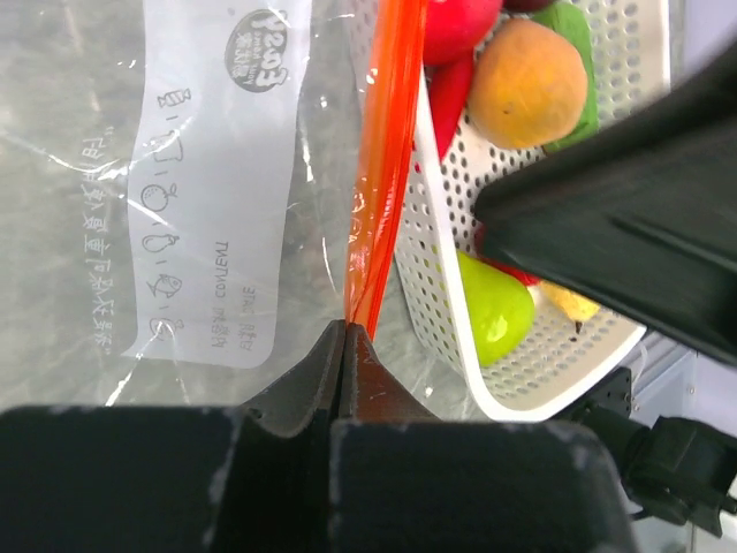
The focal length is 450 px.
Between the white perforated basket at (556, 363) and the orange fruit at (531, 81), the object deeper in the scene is the white perforated basket.
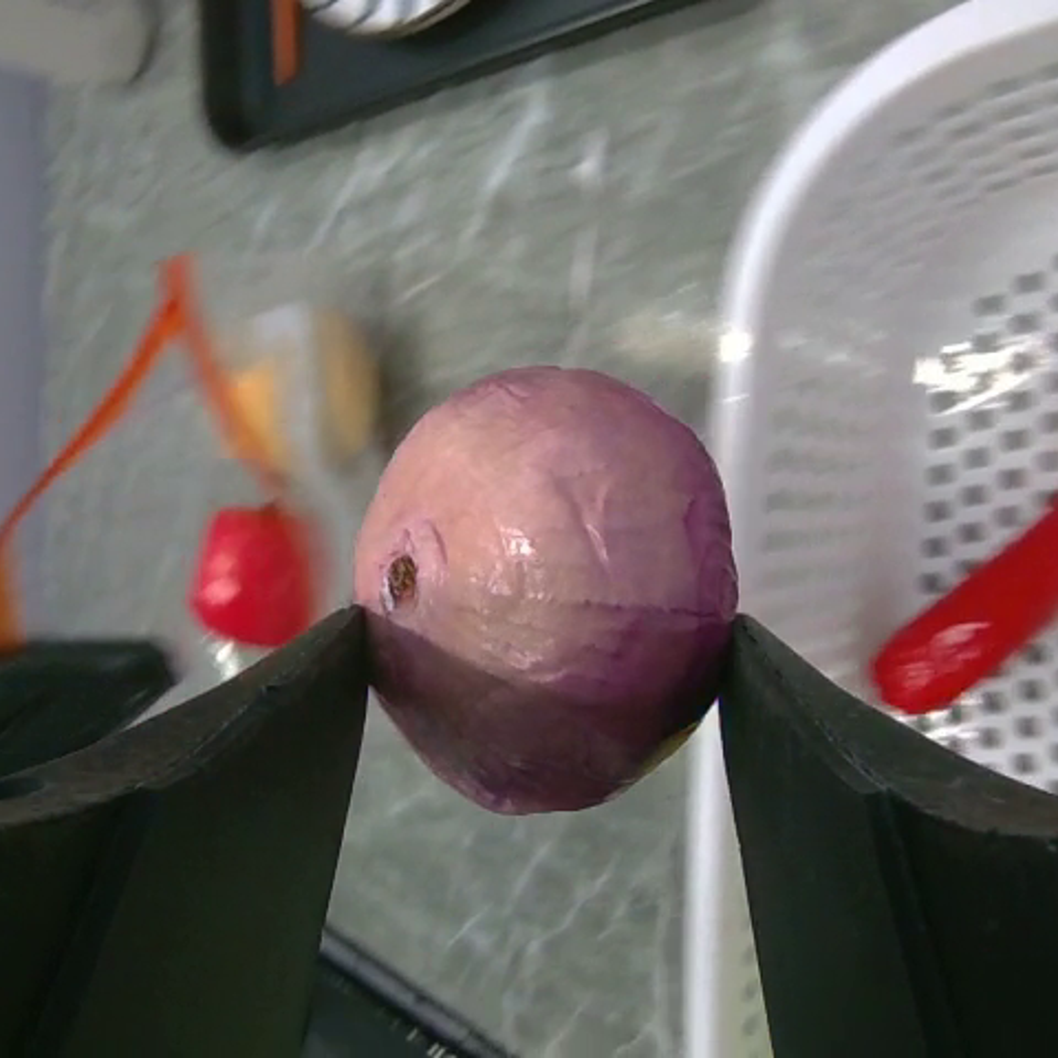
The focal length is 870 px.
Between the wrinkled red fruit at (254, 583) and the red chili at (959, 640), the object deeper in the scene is the wrinkled red fruit.
